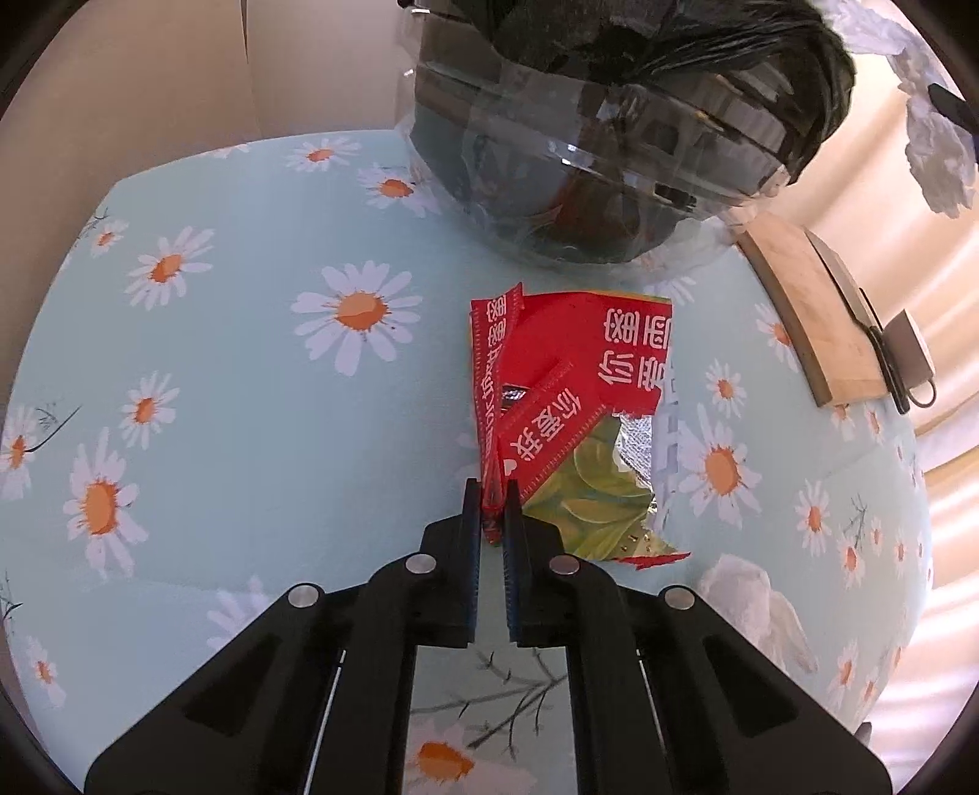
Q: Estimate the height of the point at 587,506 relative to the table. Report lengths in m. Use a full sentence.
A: Relative to the table, the height of the point at 587,506 is 0.017 m.
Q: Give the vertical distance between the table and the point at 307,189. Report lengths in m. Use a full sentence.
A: Measured up from the table, the point at 307,189 is at 0.000 m.
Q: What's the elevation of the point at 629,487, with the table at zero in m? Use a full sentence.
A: The point at 629,487 is 0.020 m above the table.
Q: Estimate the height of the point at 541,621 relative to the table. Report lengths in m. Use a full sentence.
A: Measured up from the table, the point at 541,621 is at 0.064 m.
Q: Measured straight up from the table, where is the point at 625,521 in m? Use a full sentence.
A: The point at 625,521 is 0.019 m above the table.
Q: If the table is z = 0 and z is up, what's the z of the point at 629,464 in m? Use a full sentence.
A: Measured up from the table, the point at 629,464 is at 0.018 m.
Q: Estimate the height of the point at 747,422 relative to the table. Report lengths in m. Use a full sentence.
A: The point at 747,422 is 0.000 m above the table.
